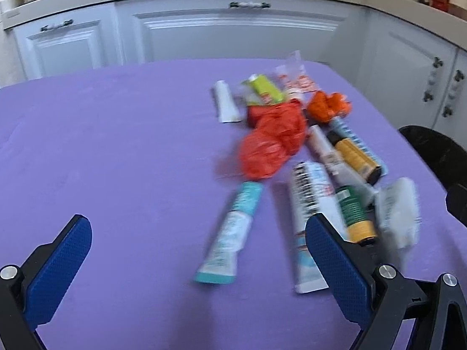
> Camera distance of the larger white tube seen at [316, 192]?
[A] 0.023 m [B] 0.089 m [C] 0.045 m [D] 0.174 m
[D] 0.174 m
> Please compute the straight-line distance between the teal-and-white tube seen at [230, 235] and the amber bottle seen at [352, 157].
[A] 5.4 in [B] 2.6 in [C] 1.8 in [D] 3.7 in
[A] 5.4 in
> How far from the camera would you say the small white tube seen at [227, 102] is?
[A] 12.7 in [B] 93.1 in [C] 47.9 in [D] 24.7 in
[A] 12.7 in
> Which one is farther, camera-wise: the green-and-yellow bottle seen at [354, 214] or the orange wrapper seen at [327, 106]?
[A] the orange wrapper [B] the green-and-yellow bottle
[A] the orange wrapper
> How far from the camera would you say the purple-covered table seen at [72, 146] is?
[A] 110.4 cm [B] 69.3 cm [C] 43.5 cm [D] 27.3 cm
[D] 27.3 cm
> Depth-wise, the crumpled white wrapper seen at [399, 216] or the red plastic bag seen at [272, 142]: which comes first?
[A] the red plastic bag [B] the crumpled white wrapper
[B] the crumpled white wrapper
